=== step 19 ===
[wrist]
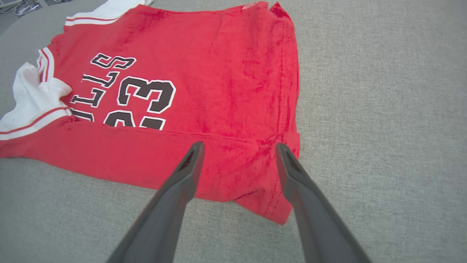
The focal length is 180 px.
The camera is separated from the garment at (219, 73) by 8.5 in.
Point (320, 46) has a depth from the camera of 8.4 in.
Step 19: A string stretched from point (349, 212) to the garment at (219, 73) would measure 7.6 in.
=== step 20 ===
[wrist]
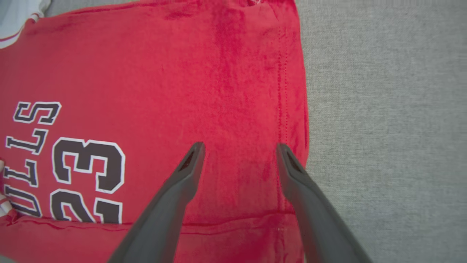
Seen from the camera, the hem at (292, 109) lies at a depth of 5.1 in.
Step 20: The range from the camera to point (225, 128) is 5.4 in.
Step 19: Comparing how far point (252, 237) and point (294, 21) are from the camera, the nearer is point (252, 237).
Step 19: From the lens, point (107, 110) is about 8.9 in away.
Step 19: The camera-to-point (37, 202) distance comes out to 8.5 in.
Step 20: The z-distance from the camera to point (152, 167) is 5.8 in.
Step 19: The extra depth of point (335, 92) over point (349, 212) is 1.5 in.
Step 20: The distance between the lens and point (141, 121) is 5.9 in.
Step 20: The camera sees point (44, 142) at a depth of 6.7 in.
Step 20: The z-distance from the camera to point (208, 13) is 5.8 in.
